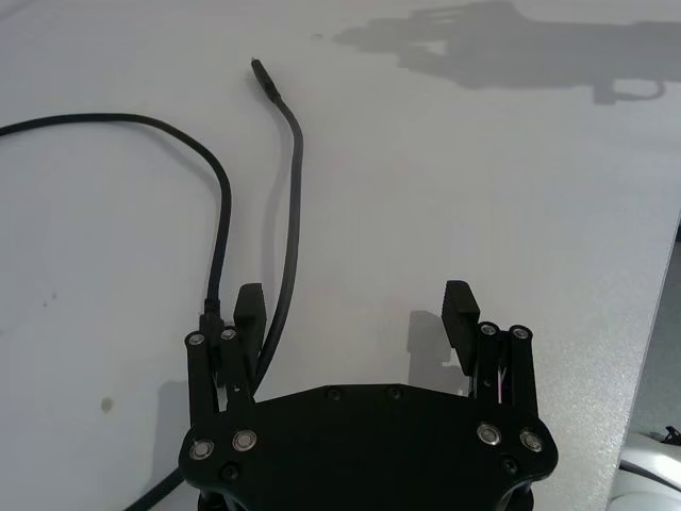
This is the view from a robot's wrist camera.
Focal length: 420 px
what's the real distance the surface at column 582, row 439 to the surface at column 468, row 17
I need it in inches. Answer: Looks like 11.1 inches.
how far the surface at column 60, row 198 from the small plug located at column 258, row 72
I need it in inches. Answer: Close to 5.5 inches.
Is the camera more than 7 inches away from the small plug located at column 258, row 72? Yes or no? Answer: Yes.
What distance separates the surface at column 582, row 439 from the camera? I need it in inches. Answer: Depth: 6.0 inches.
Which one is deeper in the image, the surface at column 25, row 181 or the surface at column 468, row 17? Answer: The surface at column 468, row 17 sits farther back.
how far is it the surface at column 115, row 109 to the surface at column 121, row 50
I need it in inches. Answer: Somewhere around 2.7 inches.
